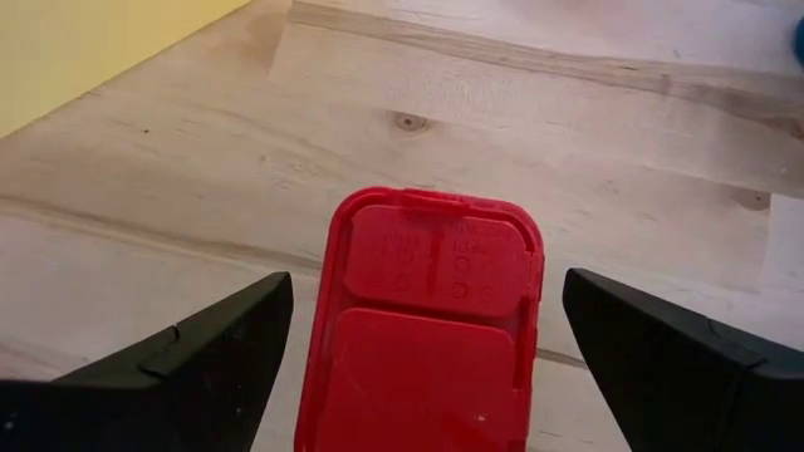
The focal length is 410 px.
I need the distance between the fingertips and the red lid.
2.5 cm
